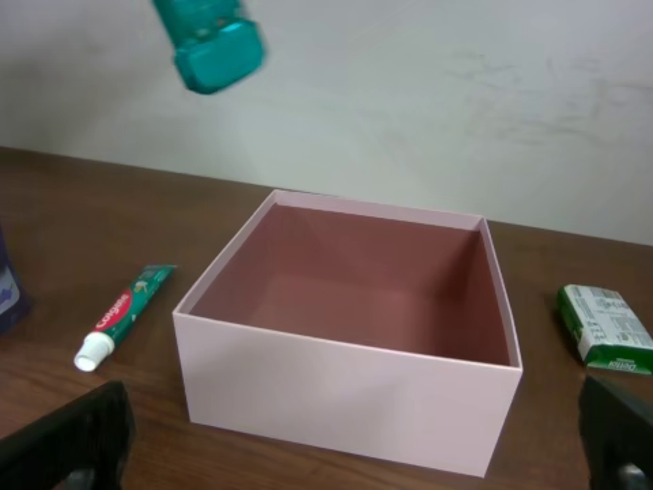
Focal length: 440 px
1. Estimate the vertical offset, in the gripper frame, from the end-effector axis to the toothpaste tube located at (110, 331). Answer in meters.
down by 0.131
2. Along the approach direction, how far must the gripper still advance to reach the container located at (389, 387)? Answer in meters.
0.123
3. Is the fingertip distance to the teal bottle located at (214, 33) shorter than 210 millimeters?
No
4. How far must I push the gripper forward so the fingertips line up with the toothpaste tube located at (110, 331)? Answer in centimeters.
20.6
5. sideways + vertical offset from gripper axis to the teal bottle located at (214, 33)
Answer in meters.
left by 0.090, up by 0.077
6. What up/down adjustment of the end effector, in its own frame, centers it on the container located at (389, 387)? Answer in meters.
down by 0.108
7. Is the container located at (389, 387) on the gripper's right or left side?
right
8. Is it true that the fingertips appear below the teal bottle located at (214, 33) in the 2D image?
Yes
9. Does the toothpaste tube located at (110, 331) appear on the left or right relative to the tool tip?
left
